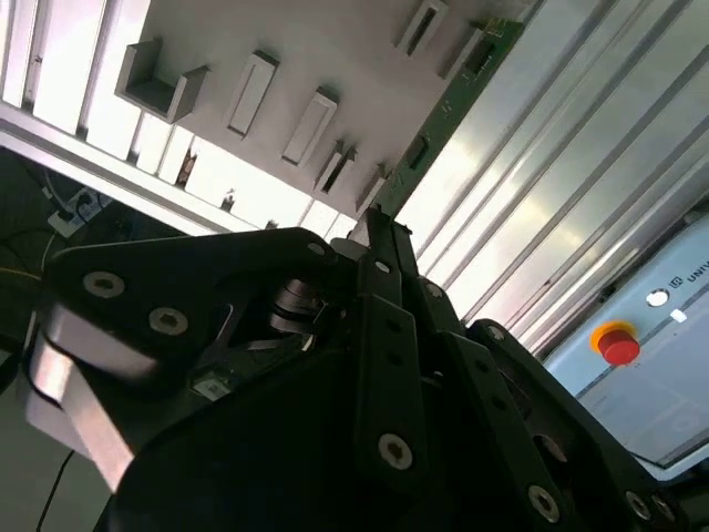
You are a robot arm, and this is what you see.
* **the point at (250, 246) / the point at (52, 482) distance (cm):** 175
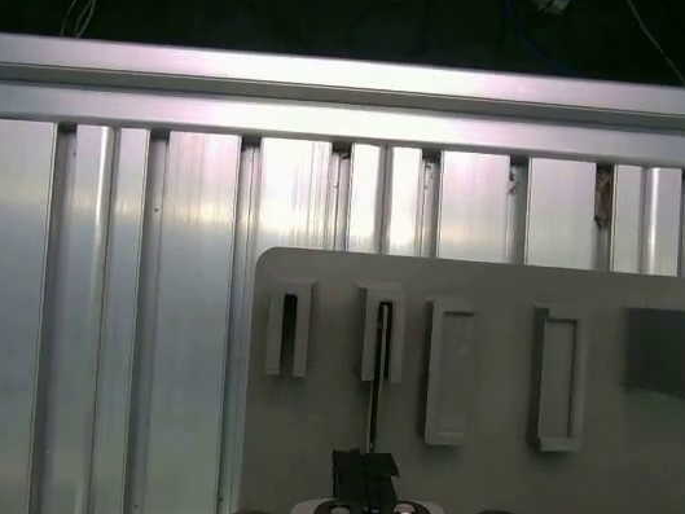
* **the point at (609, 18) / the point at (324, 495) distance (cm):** 125
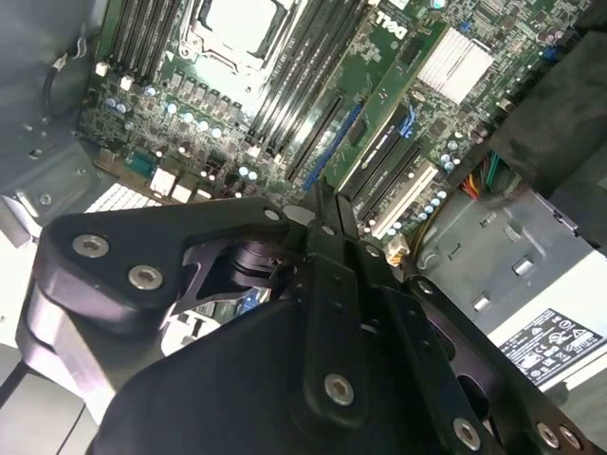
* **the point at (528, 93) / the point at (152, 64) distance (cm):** 29
